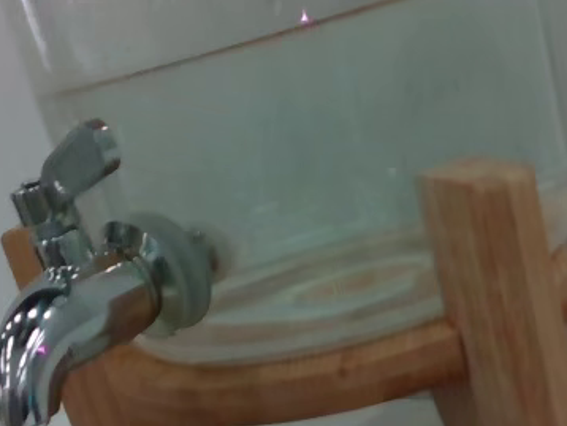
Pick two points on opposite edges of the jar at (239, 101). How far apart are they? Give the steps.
Physical size ≈ 13.8 cm
Edges: (50, 137), (544, 45)
Apparent size = √((544 - 50)² + (137 - 45)²) = 502 px
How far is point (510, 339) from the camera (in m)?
0.214
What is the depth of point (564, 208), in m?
0.266
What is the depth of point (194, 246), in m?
0.247
